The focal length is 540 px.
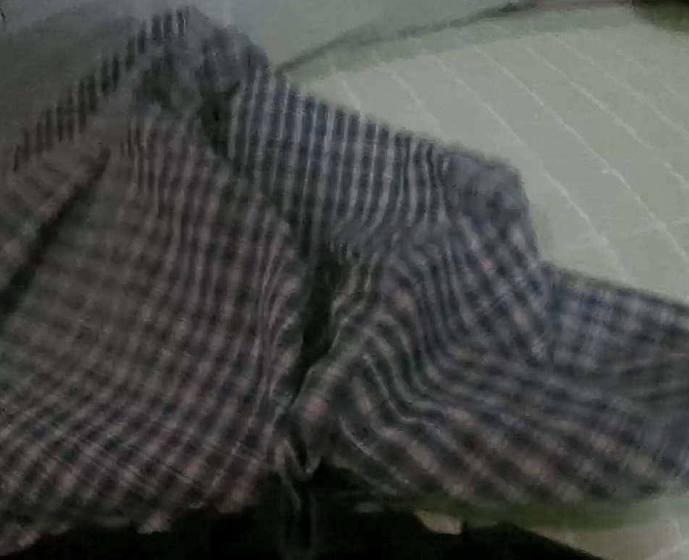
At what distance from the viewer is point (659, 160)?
0.895ft

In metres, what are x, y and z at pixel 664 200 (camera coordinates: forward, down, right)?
(0.248, -0.047, 0.169)

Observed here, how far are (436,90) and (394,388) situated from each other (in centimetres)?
26.1

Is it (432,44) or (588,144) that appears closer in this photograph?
(588,144)

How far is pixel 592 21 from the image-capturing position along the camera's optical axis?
43.0 centimetres

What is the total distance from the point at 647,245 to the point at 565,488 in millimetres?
145

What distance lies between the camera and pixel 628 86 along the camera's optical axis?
1.107ft

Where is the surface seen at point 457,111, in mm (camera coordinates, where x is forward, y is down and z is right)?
(331, -109, 73)

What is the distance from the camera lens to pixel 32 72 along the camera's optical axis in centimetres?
32.7

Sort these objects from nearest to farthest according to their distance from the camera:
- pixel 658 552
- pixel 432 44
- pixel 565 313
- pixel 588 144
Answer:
pixel 658 552 → pixel 565 313 → pixel 588 144 → pixel 432 44

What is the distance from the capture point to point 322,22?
391 mm

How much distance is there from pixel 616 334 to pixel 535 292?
3.3 cm

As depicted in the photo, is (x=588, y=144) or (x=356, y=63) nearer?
(x=588, y=144)

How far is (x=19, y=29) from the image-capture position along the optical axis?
11.57 inches

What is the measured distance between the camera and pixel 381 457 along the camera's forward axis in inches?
5.60

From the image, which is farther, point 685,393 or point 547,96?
point 547,96

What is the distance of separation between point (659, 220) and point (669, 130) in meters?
0.101

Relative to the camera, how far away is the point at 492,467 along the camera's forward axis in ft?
0.454

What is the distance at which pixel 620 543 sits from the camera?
5.33 inches

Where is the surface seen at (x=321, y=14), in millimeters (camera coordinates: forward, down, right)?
(385, -207, -14)

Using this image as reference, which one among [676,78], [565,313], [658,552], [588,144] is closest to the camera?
[658,552]

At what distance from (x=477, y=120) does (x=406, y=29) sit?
0.156 m

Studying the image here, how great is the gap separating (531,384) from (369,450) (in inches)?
2.19
